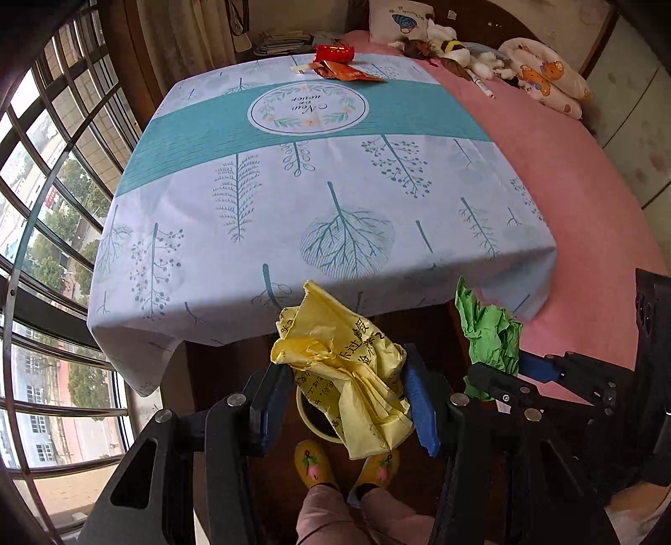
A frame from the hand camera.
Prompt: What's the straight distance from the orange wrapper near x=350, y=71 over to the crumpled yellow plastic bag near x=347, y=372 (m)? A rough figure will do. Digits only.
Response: 0.53

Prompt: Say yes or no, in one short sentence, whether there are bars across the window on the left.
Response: Yes, dark bars run across the window on the left.

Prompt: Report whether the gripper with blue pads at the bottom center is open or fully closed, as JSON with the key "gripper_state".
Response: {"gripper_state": "open"}

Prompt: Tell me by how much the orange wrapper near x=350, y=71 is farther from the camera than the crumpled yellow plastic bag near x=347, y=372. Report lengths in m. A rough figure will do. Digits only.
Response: 0.28

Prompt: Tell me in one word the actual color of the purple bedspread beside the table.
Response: Pink

